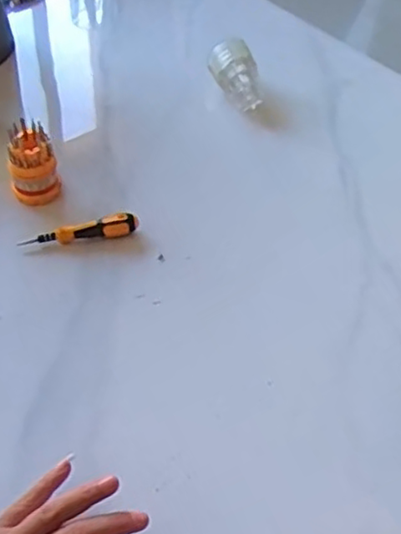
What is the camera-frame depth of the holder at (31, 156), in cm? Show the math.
Edge pixels: (21, 118), (39, 205)
True size across the line of sight: about 8.9 cm
Apparent size = sqrt((39 - 21)^2 + (205 - 118)^2) = 89 px
Focal length: about 660 px
Depth = focal length * true size / apparent size = 660 * 8.9 / 89 = 66.0 cm
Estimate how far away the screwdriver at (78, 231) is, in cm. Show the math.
Edge pixels: (18, 245), (136, 216)
True size across the line of sight: about 11.6 cm
Apparent size = sqrt((136 - 18)^2 + (245 - 216)^2) = 122 px
Depth = focal length * true size / apparent size = 660 * 11.6 / 122 = 62.8 cm
